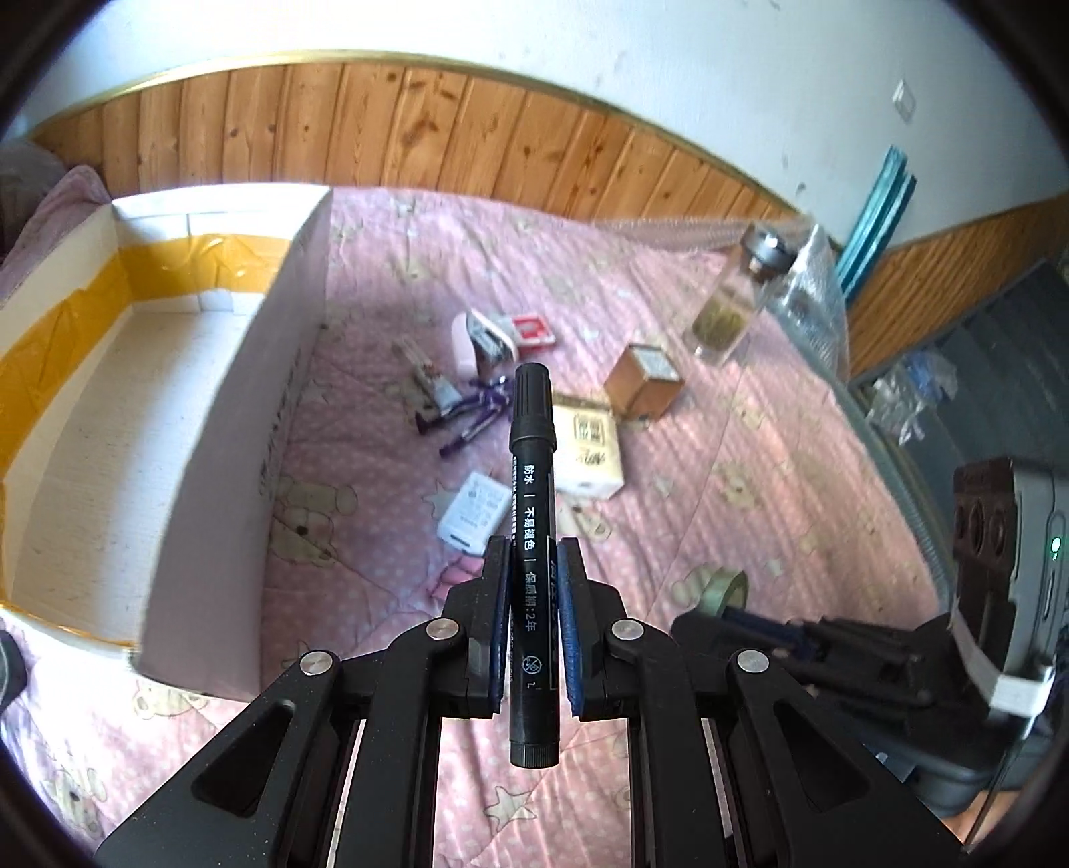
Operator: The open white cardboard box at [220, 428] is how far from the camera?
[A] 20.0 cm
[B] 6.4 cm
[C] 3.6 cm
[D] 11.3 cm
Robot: [D] 11.3 cm
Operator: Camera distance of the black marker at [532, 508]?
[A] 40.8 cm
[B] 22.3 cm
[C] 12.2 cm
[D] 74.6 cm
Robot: [C] 12.2 cm
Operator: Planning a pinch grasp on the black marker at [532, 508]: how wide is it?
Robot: 1.2 cm.
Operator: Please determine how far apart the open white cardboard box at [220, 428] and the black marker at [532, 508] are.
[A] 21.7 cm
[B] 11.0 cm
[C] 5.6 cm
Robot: [B] 11.0 cm
